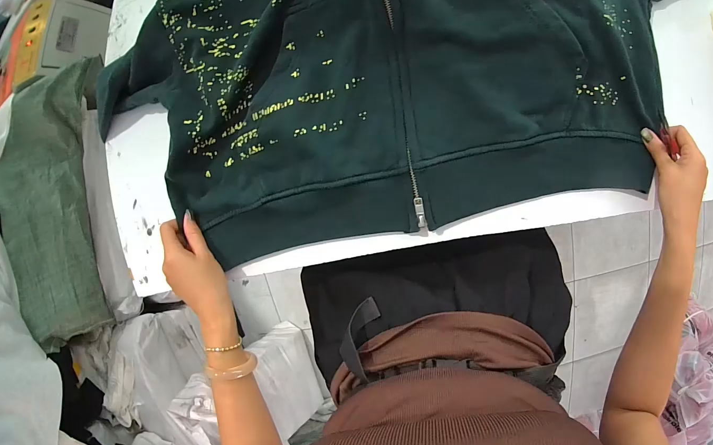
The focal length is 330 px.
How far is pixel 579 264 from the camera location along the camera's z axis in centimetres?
101.3

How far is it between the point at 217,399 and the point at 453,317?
0.285m

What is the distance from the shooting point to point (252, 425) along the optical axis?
0.989 feet

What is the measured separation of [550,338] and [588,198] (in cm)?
18.4

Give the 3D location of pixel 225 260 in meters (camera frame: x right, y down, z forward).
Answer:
(-0.157, 0.042, 0.360)

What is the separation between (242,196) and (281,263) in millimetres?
87

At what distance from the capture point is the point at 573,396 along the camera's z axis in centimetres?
108.9

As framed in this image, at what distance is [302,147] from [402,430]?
27.2 cm

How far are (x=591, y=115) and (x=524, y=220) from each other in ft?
0.446

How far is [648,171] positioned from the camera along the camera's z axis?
0.817ft

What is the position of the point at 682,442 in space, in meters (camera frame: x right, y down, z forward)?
(1.097, 0.771, 0.472)

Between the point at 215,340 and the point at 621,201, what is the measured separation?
474mm

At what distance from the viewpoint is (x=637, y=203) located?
267 mm

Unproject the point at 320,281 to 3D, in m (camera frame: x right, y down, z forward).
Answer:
(-0.049, 0.077, 0.425)

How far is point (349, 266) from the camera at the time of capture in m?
0.382

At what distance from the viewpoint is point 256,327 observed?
1290 mm

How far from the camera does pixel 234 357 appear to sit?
31.8 centimetres

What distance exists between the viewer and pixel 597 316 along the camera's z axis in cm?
101.1
